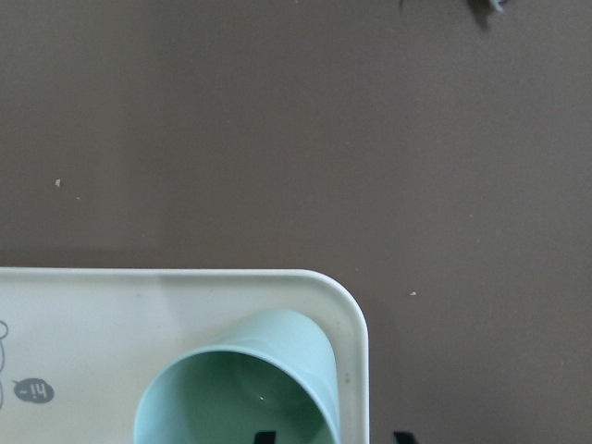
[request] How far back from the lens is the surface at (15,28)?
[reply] 9.5in.
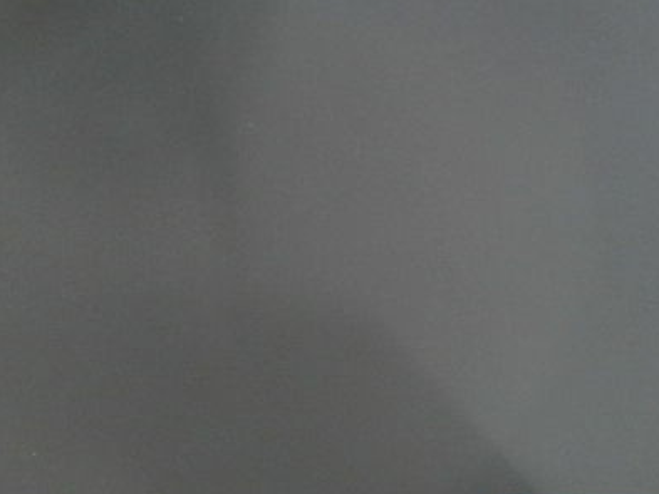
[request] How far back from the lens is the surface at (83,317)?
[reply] 9.0in.
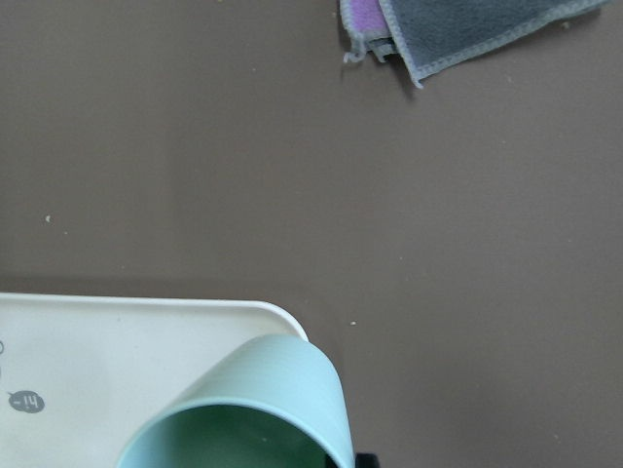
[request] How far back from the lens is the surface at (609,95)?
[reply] 9.0in.
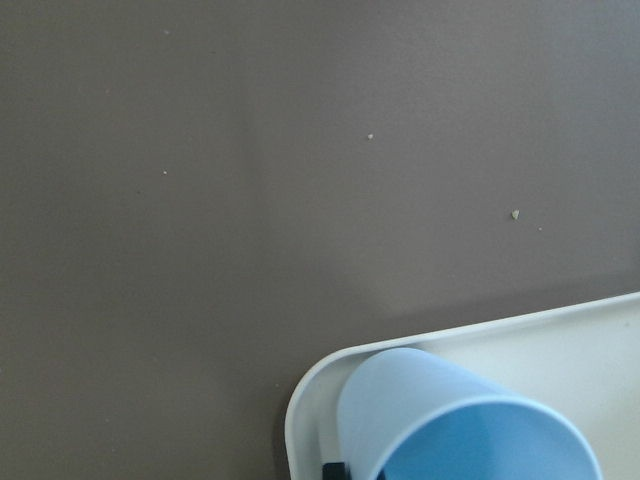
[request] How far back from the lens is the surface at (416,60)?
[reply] 9.3in.
